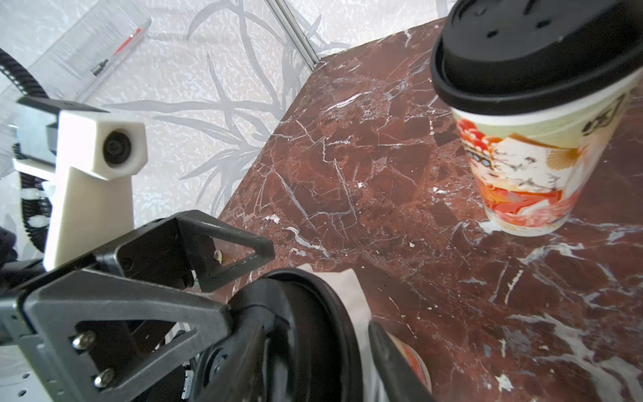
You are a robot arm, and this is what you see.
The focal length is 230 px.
The distance from the fingertips to the cup at column 539, row 106 is 13.0 centimetres.
In this image, the black lid at column 521, row 56 sits on the gripper's right.
The range from the camera to the black lid at column 521, row 56 is 9.0 centimetres.
Seen from the wrist camera, the black lid at column 521, row 56 sits off the gripper axis vertically, at 9.6 centimetres up.
